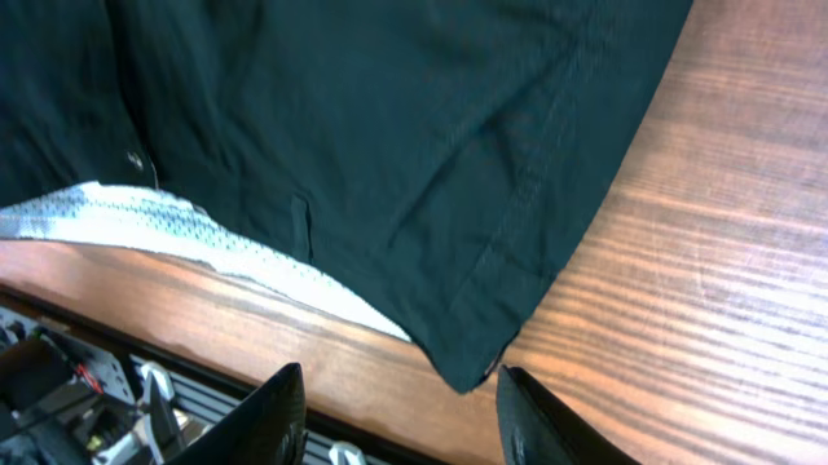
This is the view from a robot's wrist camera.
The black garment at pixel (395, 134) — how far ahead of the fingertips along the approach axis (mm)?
128 millimeters.

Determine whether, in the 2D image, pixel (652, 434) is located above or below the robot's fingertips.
Pixel (652, 434) appears below the robot's fingertips in the 2D image.

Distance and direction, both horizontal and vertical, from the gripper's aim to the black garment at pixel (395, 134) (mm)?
Slide 8 millimeters left and 30 millimeters up.

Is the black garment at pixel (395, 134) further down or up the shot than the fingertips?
The black garment at pixel (395, 134) is further up in the shot.

